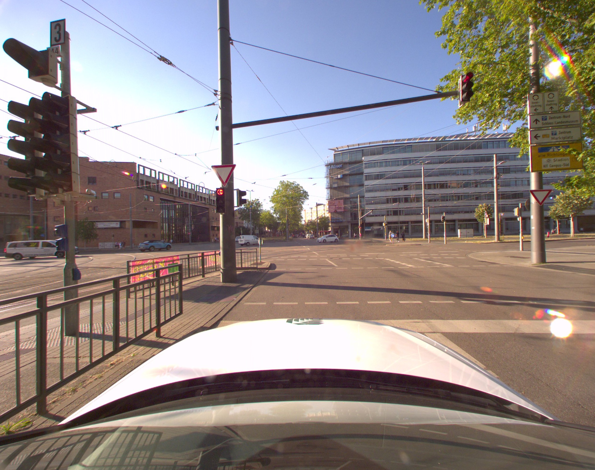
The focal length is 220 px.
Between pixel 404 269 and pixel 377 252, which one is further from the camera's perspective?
pixel 377 252

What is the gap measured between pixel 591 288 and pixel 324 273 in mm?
7420

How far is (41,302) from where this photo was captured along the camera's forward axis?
237 inches

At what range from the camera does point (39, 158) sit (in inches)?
134

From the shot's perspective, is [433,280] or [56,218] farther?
[56,218]

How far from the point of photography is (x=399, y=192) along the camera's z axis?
192ft

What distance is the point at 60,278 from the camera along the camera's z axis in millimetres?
10007

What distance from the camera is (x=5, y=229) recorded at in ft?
169

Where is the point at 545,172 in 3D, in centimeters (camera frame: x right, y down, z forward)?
(1240, -306, 1133)

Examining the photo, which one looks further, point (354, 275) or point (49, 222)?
point (49, 222)

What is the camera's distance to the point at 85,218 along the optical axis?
47039 mm

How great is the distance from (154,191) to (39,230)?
2266 cm

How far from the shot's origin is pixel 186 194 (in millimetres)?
72610

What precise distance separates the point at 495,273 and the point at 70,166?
11.6 meters

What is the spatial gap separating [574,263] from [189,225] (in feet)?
219

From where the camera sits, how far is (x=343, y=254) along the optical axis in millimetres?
16945

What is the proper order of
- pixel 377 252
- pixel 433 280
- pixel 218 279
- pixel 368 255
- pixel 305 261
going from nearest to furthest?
pixel 433 280 → pixel 218 279 → pixel 305 261 → pixel 368 255 → pixel 377 252

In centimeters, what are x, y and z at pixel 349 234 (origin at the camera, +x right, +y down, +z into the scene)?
(1343, 11, 6261)

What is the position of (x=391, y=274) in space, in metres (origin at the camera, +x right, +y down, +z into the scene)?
(3.40, 1.52, 8.46)

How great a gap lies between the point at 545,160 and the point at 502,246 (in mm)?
12981

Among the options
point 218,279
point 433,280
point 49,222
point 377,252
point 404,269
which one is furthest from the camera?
point 49,222

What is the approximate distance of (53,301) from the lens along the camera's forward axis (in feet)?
19.9

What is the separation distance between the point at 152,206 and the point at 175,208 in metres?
6.64
